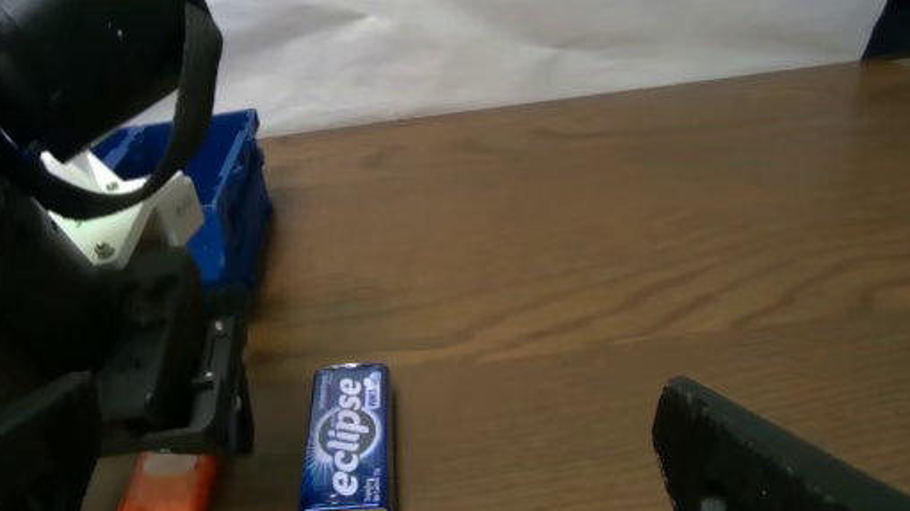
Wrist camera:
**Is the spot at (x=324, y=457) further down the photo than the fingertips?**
yes

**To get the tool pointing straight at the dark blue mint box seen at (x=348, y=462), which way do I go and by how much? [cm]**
1.7cm to the left, 15.0cm down

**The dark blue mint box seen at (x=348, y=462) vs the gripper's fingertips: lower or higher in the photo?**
lower

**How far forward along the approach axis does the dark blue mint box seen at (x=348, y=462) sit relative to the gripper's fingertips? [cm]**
9.7cm

